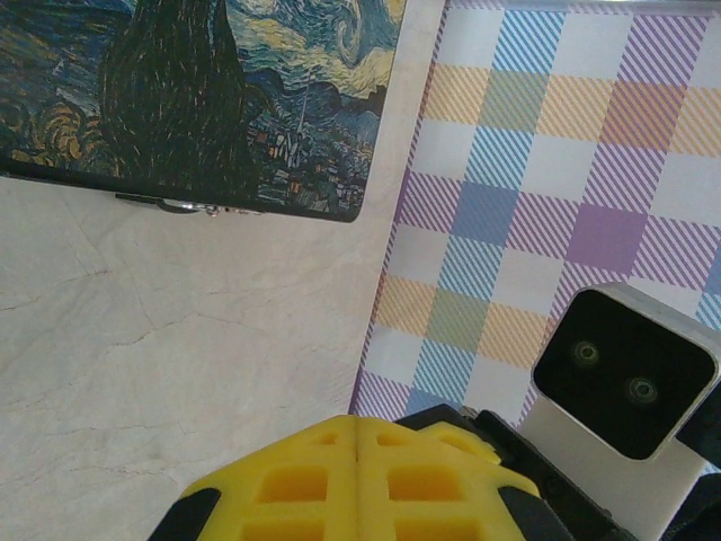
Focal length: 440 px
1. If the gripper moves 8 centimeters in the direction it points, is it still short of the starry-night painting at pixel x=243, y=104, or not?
Yes
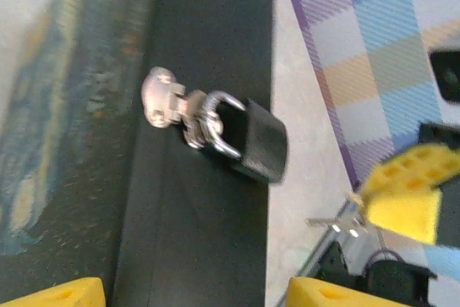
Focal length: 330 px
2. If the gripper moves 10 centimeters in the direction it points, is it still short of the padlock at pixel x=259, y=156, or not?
No
